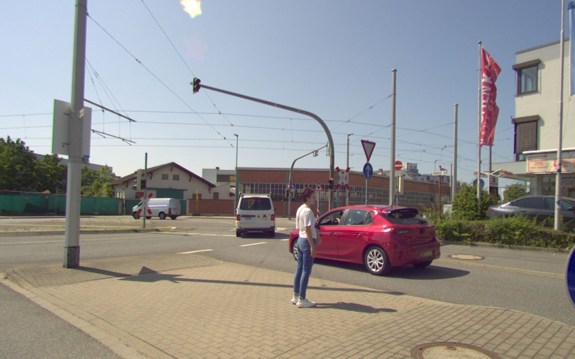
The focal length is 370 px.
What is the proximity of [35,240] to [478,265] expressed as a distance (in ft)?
53.2

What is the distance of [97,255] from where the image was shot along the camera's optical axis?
11.9m

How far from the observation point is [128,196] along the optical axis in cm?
5279

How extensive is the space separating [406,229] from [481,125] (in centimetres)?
1049

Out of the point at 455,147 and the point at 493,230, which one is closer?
the point at 493,230

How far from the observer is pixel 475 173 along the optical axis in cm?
1785

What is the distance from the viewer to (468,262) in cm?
921

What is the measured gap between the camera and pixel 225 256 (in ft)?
39.0

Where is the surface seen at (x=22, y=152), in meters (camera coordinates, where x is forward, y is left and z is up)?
(61.75, 43.72, 4.33)

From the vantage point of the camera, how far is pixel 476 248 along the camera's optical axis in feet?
37.5

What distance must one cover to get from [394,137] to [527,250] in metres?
9.51

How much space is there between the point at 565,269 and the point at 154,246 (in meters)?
13.2

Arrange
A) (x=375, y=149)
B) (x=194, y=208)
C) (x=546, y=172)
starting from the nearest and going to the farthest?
(x=375, y=149) → (x=546, y=172) → (x=194, y=208)

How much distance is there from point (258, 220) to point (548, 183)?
21027mm

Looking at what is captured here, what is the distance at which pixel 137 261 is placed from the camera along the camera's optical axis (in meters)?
11.2

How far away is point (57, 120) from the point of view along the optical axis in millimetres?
8391

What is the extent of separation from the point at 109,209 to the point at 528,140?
1653 inches

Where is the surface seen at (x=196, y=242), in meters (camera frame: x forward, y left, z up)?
(16.39, 4.05, -2.74)

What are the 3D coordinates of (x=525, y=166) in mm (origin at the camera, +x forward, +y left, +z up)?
(21926, -14302, 755)

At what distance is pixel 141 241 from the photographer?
51.9ft

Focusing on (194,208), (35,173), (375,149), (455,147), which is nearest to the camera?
(375,149)

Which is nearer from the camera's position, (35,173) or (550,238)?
(550,238)

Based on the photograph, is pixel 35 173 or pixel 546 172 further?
pixel 35 173
